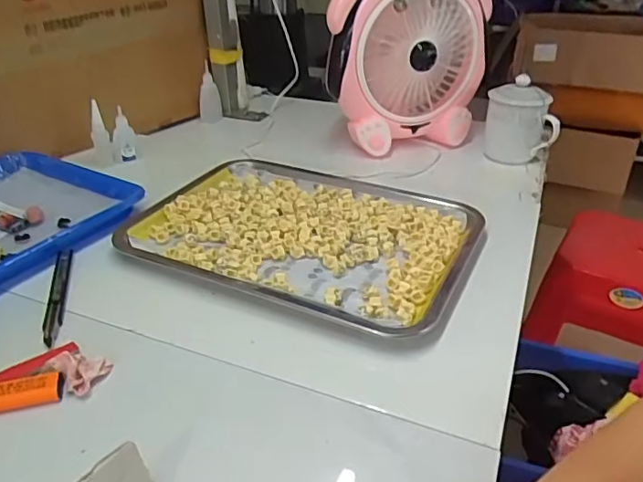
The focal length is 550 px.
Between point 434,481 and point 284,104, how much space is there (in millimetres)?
814

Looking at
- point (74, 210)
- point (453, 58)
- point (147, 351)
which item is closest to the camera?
point (147, 351)

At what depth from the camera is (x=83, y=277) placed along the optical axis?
543 millimetres

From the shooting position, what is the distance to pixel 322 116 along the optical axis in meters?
1.048

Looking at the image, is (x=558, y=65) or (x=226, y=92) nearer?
(x=226, y=92)

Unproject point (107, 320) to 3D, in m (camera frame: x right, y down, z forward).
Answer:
(-0.195, 0.073, 0.499)

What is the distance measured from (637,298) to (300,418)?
3.029ft

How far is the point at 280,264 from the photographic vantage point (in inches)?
22.35

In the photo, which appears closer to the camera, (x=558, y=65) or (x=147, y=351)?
(x=147, y=351)

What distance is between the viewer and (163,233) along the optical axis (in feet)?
2.013

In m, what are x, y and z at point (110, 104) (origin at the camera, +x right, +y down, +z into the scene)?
(-0.337, -0.218, 0.877)

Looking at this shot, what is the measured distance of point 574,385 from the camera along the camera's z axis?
762mm

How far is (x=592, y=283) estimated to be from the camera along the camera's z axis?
3.700 feet

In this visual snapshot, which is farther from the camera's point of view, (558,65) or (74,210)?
(558,65)

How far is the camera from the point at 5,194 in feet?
2.196

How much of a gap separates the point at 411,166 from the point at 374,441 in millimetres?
530

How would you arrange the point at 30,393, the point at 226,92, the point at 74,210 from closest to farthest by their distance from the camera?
the point at 30,393, the point at 74,210, the point at 226,92

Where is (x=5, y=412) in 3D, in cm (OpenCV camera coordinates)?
(-23.3, 12.6, 40.3)

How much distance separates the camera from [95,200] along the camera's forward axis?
67.6 centimetres

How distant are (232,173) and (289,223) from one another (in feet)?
0.533

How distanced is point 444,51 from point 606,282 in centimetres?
61.4

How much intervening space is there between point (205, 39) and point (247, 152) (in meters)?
0.254

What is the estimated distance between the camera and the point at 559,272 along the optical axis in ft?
3.741
